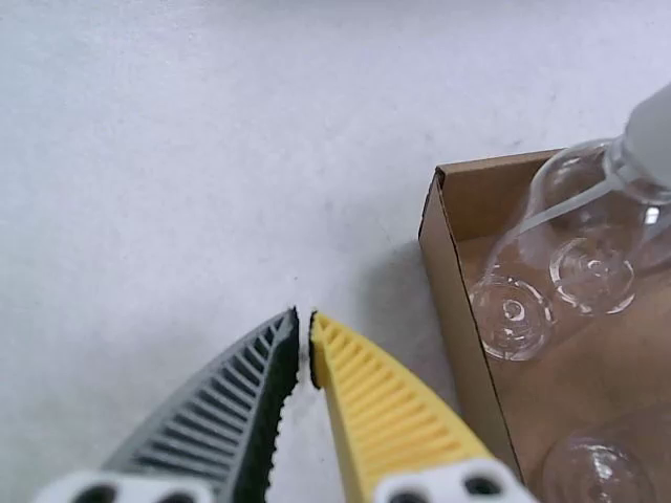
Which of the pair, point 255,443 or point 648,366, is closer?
point 255,443

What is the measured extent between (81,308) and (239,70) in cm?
15.4

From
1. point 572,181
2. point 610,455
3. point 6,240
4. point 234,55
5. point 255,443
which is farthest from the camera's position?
point 234,55

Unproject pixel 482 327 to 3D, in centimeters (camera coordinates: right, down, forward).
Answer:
(5.9, 3.0, 19.2)

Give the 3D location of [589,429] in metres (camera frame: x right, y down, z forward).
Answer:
(0.093, 0.065, 0.174)

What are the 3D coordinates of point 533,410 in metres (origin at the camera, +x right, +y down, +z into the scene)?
(0.073, 0.059, 0.177)

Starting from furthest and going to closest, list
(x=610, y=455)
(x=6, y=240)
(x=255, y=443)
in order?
(x=6, y=240) → (x=610, y=455) → (x=255, y=443)

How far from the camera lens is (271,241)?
21.5cm

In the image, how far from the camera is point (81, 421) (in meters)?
0.178

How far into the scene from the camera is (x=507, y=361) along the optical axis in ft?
0.610

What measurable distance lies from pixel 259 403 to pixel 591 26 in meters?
0.305

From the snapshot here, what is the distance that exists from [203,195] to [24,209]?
0.084 metres

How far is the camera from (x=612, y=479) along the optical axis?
166mm

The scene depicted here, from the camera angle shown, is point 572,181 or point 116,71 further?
point 116,71

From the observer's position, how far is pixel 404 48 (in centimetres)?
27.8

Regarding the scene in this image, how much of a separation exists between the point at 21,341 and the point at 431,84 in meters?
0.233

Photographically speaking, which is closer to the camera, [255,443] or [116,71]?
[255,443]

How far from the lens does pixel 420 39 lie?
28.2 cm

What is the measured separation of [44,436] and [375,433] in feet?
0.484

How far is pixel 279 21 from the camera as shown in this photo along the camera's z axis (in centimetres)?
29.1

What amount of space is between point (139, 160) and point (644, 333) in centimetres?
24.1

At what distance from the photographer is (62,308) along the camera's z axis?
20.0 cm

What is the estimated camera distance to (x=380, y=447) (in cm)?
8.7
